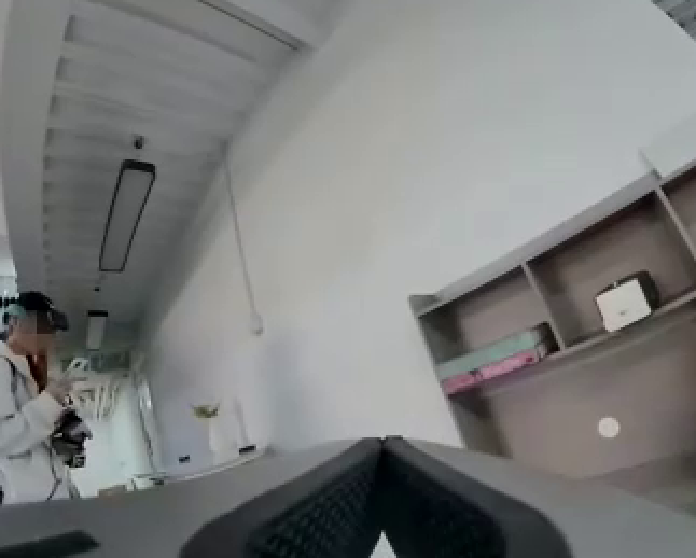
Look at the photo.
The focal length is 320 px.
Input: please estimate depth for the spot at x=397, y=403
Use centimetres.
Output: Its depth is about 101 cm.
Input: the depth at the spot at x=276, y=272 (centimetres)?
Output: It's roughly 154 cm from the lens.
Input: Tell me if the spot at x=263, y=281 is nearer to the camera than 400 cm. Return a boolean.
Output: true
